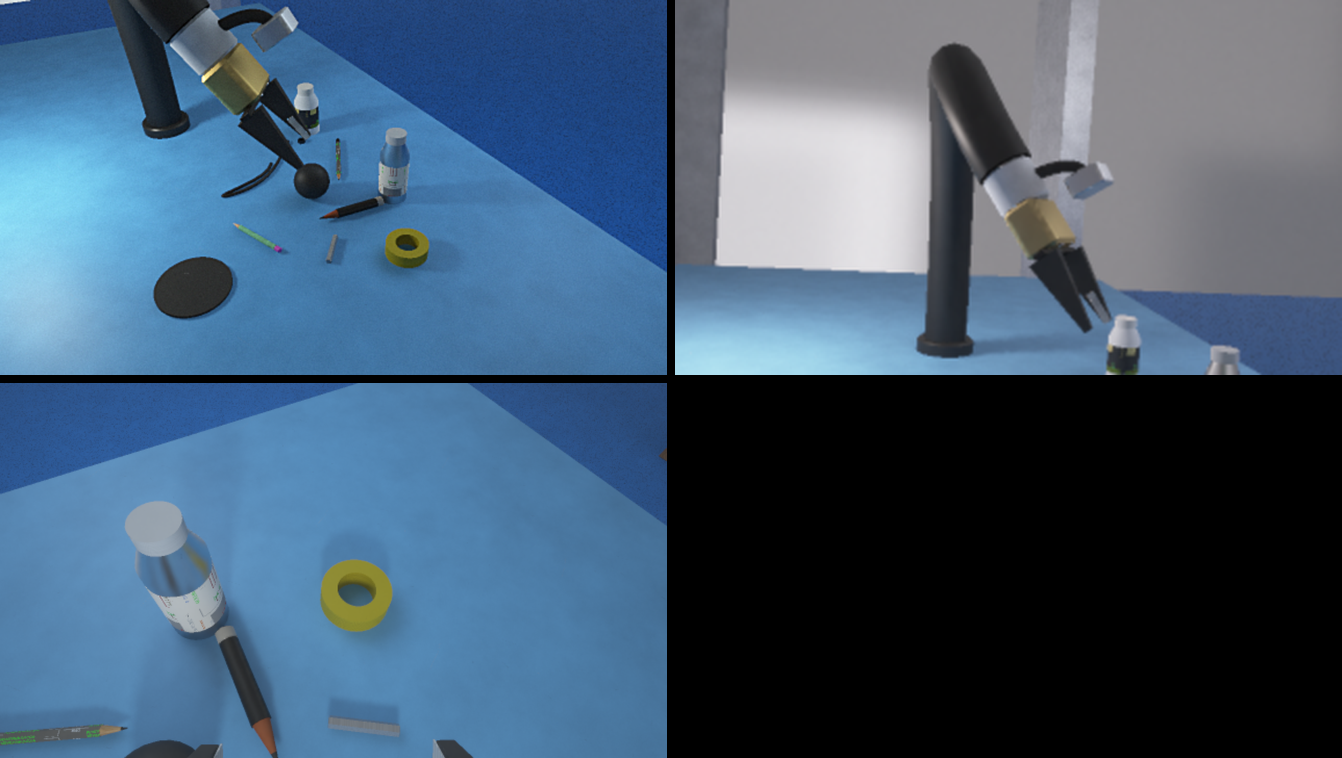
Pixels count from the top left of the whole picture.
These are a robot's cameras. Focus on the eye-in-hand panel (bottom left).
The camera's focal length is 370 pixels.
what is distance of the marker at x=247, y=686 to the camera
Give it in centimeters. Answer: 25.9 cm.
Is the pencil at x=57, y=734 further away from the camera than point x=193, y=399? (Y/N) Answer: N.
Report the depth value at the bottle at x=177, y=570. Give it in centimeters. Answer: 21.9 cm.
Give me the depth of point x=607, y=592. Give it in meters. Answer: 0.343 m.
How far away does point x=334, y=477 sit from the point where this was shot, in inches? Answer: 15.8 in.
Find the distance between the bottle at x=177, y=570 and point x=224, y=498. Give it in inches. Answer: 6.7 in.
